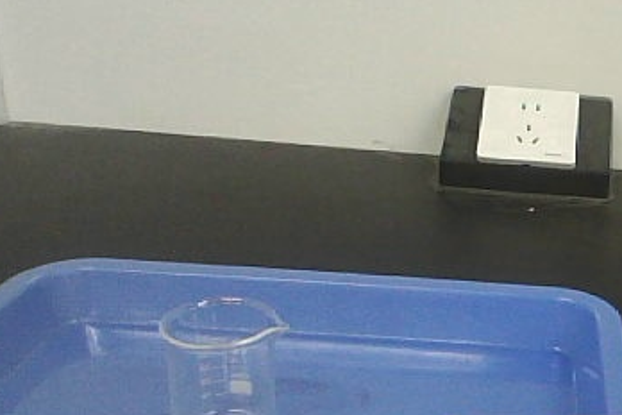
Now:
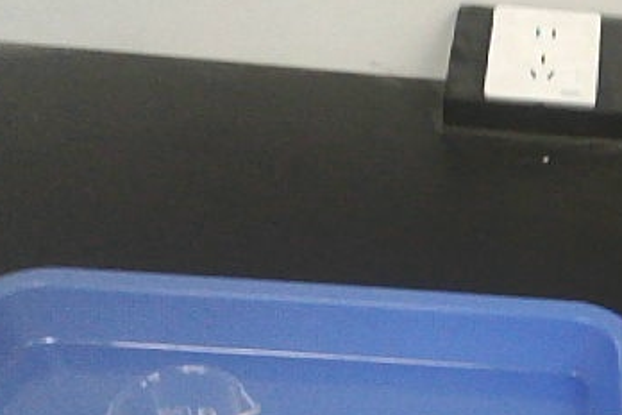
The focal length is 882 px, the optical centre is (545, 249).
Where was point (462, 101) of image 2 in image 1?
[456, 162]
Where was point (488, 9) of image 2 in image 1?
[480, 89]
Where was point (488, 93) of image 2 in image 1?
[480, 156]
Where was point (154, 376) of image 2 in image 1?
[202, 303]
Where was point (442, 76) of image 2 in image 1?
[438, 150]
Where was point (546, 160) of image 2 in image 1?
[531, 210]
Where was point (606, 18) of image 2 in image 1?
[584, 97]
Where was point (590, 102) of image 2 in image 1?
[571, 163]
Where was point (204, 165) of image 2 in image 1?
[226, 209]
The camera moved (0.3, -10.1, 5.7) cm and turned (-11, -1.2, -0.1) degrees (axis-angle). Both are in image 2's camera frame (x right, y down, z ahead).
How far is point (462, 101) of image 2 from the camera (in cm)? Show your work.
In image 1: (456, 162)
Lens distortion: small
Without the rotation = (456, 162) rotated by (11, 1.2, 0.1) degrees = (472, -14)
Parallax in y = -14 − 101 = -115 px
Pixels from centre = -14 − 249 = -263 px
Depth = (focal length × move down − pixels from centre × move ahead) ÷ parallax = (882 × (-10.1) − (-263) × 5.7) ÷ (-115) = (-8908.2 − (-1499.1)) ÷ (-115) = -7409.1 ÷ (-115) = 64.4 cm
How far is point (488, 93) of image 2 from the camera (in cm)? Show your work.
In image 1: (480, 156)
Lens distortion: small
Without the rotation = (480, 156) rotated by (11, 1.2, 0.1) degrees = (497, -21)
Parallax in y = -21 − 93 = -114 px
Pixels from centre = -21 − 249 = -270 px
Depth = (focal length × move down − pixels from centre × move ahead) ÷ parallax = (882 × (-10.1) − (-270) × 5.7) ÷ (-114) = (-8908.2 − (-1539)) ÷ (-114) = -7369.2 ÷ (-114) = 64.6 cm
